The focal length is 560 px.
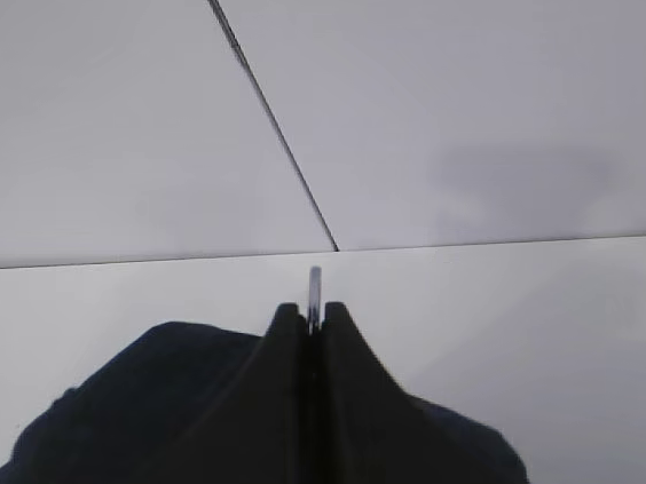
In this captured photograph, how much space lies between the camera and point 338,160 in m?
0.355

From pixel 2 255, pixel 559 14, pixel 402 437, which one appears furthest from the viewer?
pixel 2 255

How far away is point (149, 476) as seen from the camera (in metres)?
0.065

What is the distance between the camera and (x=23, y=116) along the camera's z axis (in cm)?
37.0

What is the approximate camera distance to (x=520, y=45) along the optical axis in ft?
0.881

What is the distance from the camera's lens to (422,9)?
0.261m

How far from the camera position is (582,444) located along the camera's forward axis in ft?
0.963

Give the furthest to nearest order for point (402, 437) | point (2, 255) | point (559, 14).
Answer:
point (2, 255)
point (559, 14)
point (402, 437)

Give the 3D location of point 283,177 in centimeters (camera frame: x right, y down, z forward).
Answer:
(-2.7, -4.4, 37.9)

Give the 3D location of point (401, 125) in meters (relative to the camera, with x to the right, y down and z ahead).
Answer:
(0.045, -0.067, 0.321)

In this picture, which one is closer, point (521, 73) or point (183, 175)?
point (521, 73)

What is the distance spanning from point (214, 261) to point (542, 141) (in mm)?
295

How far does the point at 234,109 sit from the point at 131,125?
75 mm

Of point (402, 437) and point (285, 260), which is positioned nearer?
point (402, 437)

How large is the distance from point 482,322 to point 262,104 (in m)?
0.194

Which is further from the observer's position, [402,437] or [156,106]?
[156,106]

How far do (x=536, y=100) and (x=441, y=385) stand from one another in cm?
17.3

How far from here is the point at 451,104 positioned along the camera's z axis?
30.4 centimetres

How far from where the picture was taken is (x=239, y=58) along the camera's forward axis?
299 mm

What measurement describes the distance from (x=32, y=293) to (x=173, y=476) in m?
0.541

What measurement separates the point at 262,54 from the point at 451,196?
0.501 ft

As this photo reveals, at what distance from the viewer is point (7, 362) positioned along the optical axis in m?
0.482

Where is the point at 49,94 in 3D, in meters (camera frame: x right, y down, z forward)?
(-0.170, -0.092, 0.348)
